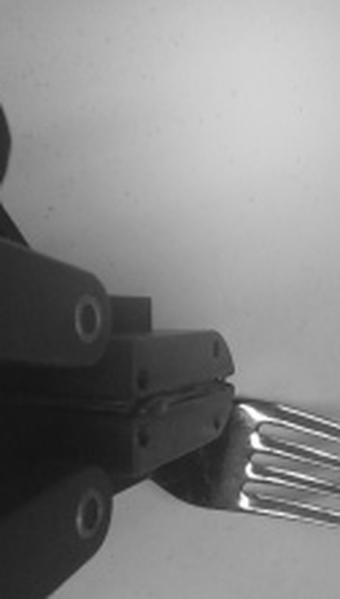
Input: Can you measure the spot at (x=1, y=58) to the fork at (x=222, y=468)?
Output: 7.9 cm
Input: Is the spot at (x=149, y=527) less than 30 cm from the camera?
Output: Yep
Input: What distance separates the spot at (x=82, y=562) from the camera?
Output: 6.8 cm
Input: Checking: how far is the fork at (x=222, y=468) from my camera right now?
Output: 10.4 cm
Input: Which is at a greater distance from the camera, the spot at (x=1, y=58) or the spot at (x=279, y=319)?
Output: The spot at (x=279, y=319)
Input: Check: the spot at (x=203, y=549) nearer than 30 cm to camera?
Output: Yep
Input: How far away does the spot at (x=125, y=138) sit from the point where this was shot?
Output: 10.9 cm
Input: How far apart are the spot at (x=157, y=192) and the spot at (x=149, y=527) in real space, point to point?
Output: 6.7 cm
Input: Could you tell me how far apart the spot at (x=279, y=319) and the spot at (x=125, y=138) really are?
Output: 4.8 cm
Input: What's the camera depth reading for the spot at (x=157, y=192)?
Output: 11.2 cm
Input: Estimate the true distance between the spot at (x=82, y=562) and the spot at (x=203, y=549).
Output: 6.3 cm
